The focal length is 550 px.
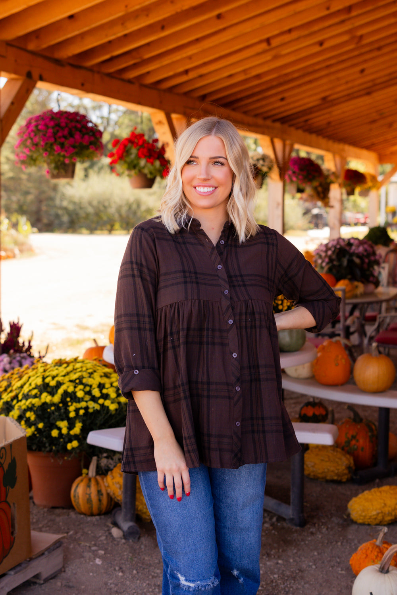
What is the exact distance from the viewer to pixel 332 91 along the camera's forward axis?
6328 mm

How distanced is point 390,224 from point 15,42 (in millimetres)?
12648

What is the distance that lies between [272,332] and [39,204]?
20567mm

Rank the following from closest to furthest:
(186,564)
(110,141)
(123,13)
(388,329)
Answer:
1. (186,564)
2. (123,13)
3. (388,329)
4. (110,141)

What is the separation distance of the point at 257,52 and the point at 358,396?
9.86 feet

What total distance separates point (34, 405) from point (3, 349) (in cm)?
124

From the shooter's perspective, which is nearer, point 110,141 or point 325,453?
point 325,453

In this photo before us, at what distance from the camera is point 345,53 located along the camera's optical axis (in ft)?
17.5

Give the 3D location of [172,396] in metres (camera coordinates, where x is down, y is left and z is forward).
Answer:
(0.25, 0.07, 1.38)

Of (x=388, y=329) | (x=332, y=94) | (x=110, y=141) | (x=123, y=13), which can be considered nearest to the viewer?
(x=123, y=13)

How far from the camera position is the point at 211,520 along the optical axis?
1.39 meters

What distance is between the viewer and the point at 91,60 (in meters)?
3.92

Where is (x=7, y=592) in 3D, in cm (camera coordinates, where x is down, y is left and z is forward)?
(108, 70, 203)

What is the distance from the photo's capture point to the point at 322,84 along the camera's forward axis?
6035 millimetres

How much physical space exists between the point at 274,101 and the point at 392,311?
10.4 ft

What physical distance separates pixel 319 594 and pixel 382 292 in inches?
155

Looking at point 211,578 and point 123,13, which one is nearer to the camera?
point 211,578

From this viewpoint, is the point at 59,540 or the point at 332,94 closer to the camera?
the point at 59,540

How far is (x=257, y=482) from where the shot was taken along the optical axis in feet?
4.85

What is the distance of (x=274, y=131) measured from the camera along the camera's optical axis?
21.6 feet

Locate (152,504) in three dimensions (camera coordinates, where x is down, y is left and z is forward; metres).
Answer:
(0.52, 0.11, 1.38)

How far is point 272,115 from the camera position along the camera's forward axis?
648 centimetres

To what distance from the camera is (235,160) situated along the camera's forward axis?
147 centimetres
